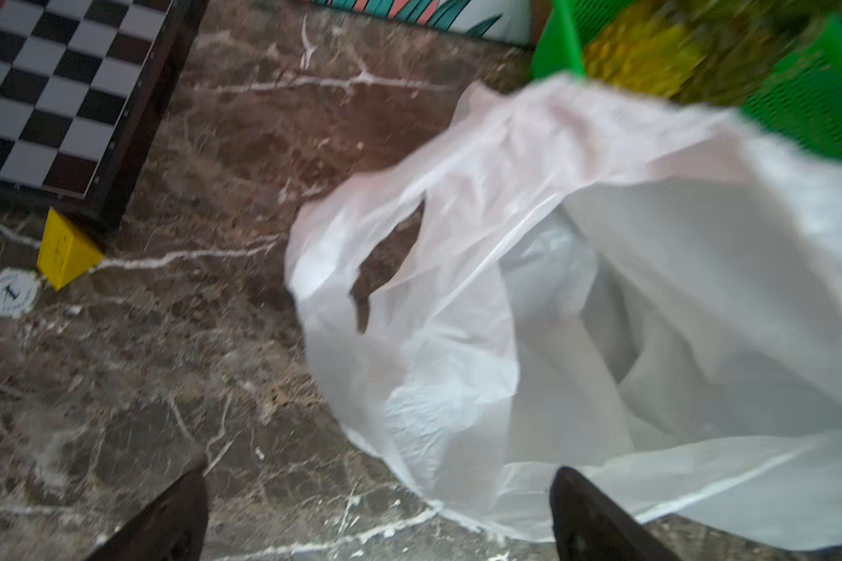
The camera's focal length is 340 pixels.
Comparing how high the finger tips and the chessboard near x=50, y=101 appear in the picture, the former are lower.
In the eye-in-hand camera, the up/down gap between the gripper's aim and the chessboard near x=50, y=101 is 90 mm up.
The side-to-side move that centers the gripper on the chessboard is 279 mm left.
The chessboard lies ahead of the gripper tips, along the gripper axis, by 270 mm.
